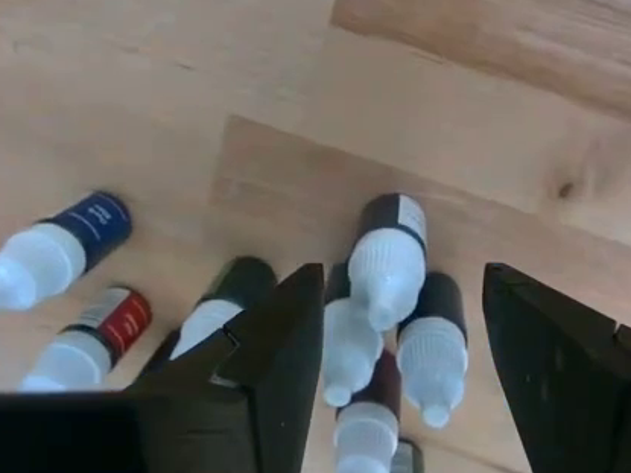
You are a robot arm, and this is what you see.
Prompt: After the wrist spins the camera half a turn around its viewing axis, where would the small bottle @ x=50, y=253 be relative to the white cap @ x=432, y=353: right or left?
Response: Right

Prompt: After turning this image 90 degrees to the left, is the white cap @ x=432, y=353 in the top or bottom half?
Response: Top

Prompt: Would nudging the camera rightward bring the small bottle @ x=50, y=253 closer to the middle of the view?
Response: No

